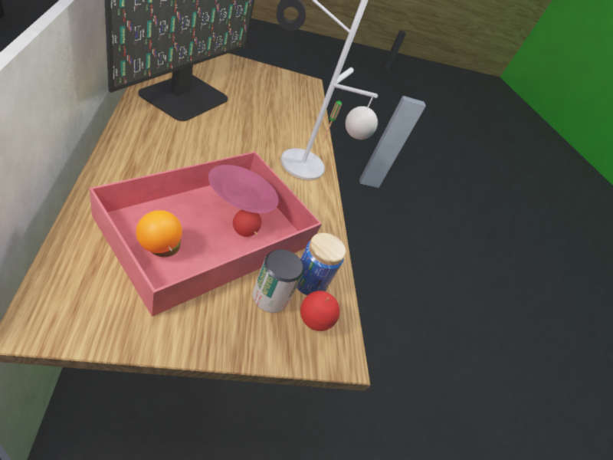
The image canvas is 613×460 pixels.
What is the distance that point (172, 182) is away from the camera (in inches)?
33.94

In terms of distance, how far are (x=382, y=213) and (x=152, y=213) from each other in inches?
63.75

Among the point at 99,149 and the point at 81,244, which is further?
the point at 99,149

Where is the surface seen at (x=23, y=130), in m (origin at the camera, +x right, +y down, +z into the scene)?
(-0.492, -0.172, 0.694)

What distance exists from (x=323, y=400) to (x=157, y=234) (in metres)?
0.938

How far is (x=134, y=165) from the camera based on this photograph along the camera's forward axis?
924mm

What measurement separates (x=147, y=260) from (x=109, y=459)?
2.239 feet

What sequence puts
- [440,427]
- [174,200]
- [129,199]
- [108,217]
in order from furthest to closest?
[440,427] > [174,200] > [129,199] > [108,217]

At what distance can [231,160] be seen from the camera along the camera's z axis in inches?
36.89

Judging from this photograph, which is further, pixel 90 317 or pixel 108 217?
pixel 108 217

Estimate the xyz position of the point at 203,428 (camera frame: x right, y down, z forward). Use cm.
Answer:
(-30.8, 59.5, 119.6)

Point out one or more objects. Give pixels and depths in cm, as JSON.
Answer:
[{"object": "plate", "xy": [243, 188], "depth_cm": 88.9}, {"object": "can", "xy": [277, 280], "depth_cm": 69.4}, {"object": "monitor", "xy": [173, 47], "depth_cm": 101.2}]

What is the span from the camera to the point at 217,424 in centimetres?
121.6

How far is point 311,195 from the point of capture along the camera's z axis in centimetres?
104.7

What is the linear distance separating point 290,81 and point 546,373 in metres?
1.647

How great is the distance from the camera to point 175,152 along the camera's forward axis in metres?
0.999

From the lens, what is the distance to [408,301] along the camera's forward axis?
5.898ft

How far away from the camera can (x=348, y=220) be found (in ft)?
6.729
